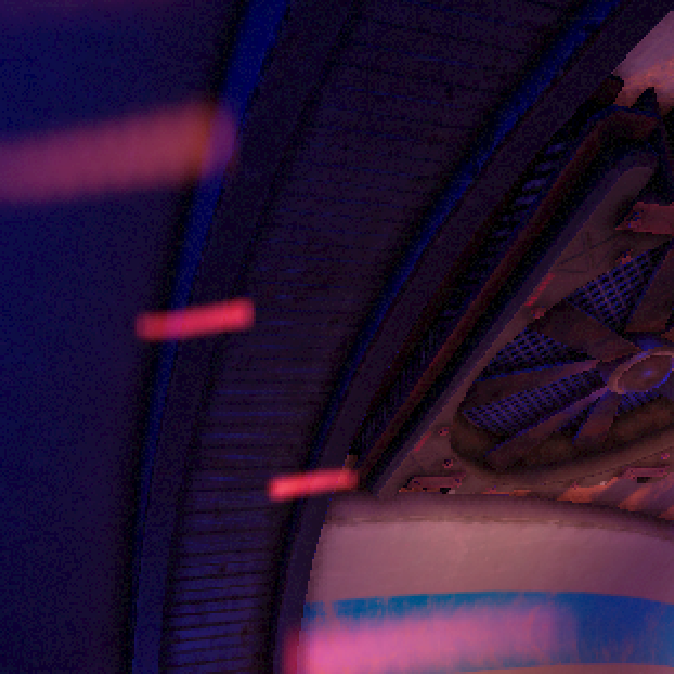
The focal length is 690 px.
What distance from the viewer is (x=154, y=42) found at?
5.34 meters

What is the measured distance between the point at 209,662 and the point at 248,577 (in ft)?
4.90

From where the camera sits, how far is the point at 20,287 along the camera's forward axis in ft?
22.0

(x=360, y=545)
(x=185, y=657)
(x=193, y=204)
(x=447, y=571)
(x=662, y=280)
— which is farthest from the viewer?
(x=447, y=571)

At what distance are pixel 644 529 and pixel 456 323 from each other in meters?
9.32

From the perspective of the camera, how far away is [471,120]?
6052 mm

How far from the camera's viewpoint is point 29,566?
8.57m

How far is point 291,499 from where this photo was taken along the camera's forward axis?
30.9ft

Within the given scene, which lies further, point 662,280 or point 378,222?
point 662,280

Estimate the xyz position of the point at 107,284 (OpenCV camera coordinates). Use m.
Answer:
(-2.39, -0.51, 7.04)

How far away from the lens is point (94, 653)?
29.9ft

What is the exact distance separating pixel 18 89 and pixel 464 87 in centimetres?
343

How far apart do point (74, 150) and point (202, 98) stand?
1169 mm

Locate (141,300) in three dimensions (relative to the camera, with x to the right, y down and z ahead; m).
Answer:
(-2.11, -0.37, 7.32)

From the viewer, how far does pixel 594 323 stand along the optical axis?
8.24 meters

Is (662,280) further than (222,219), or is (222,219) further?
(662,280)

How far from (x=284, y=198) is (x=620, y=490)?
1073 centimetres

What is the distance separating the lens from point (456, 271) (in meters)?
7.95

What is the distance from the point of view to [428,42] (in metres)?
5.26

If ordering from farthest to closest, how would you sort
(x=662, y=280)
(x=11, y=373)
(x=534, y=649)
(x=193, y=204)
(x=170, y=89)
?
(x=534, y=649) → (x=662, y=280) → (x=11, y=373) → (x=193, y=204) → (x=170, y=89)

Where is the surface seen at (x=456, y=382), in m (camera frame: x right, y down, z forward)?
(1.31, 0.56, 8.06)

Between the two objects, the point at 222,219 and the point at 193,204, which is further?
the point at 193,204

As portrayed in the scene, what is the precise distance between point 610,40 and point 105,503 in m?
7.37
